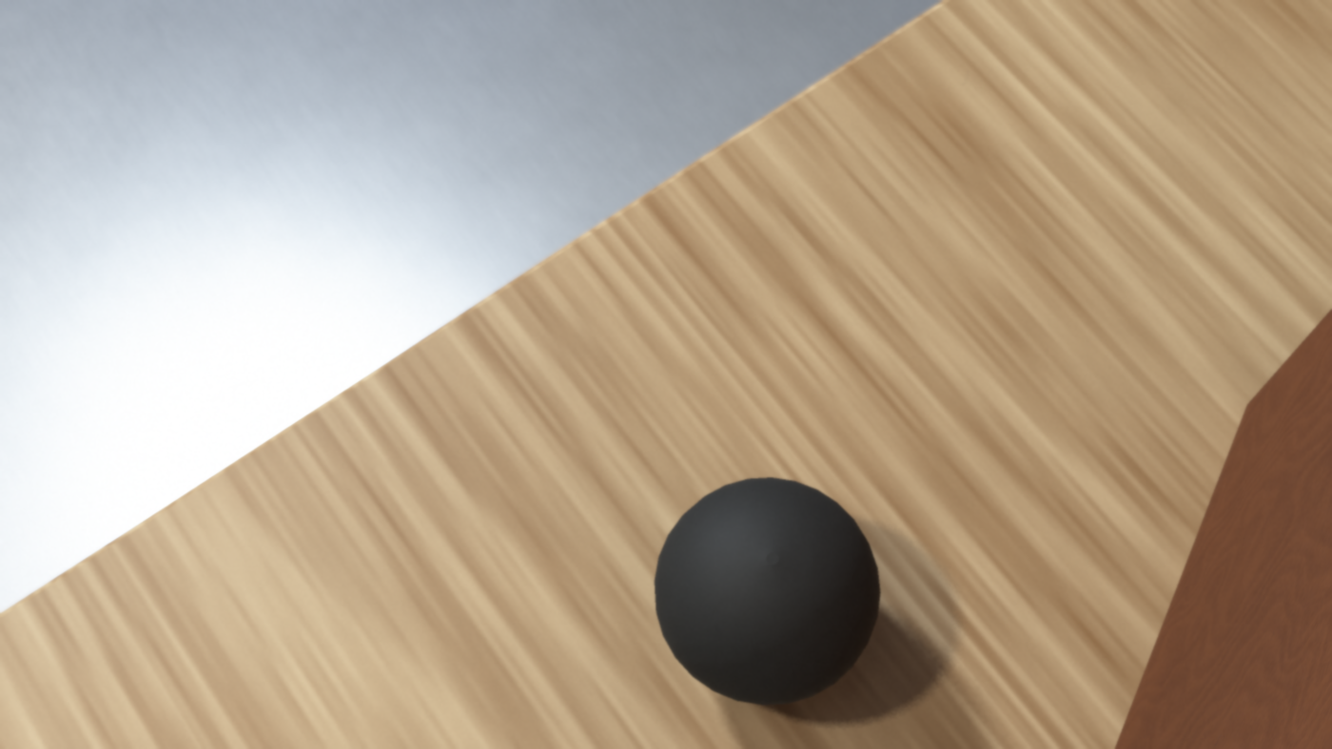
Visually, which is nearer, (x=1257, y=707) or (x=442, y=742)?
(x=1257, y=707)

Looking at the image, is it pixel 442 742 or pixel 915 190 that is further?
pixel 915 190

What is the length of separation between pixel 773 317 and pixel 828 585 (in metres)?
0.08

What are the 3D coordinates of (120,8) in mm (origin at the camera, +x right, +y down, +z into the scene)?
(-419, -282, 1239)

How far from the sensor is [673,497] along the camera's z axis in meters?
0.34

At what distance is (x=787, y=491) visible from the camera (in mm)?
298

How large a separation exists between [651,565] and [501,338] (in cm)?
6.0

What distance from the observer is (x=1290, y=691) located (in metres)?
0.21

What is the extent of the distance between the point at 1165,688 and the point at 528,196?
920 millimetres

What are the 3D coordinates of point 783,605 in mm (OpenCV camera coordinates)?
(21, 41, 285)

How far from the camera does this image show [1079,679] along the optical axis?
321mm

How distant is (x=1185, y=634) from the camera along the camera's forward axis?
296 millimetres

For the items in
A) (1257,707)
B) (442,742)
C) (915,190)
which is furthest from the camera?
(915,190)

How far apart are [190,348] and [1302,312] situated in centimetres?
90.8

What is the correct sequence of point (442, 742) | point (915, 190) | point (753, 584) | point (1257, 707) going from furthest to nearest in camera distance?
point (915, 190) > point (442, 742) > point (753, 584) > point (1257, 707)

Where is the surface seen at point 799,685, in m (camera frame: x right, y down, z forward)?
(0.024, 0.056, 0.293)

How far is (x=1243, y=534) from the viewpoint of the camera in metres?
0.28

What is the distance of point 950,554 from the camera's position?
13.03 inches

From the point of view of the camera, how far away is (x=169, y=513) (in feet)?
1.10

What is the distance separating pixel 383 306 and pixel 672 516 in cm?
83.3

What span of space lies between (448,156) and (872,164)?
85.3 centimetres

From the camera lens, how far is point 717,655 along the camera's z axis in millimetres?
290

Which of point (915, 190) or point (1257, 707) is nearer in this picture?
point (1257, 707)
